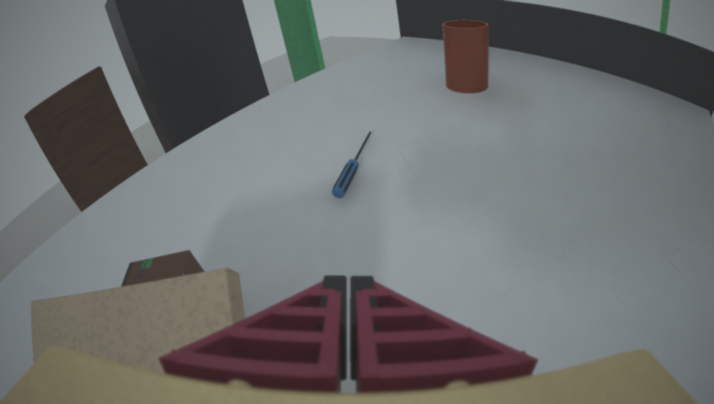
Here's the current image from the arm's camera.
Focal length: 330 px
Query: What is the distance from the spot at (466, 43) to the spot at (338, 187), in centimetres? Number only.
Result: 29.7
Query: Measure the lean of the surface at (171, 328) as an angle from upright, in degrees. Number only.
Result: 61
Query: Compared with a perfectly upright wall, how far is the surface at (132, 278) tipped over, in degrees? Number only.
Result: 90
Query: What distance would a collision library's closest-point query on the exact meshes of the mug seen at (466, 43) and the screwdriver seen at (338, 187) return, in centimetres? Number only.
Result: 17.9
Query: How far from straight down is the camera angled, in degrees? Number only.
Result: 50
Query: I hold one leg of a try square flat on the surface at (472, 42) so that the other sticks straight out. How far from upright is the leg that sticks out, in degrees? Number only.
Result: 90
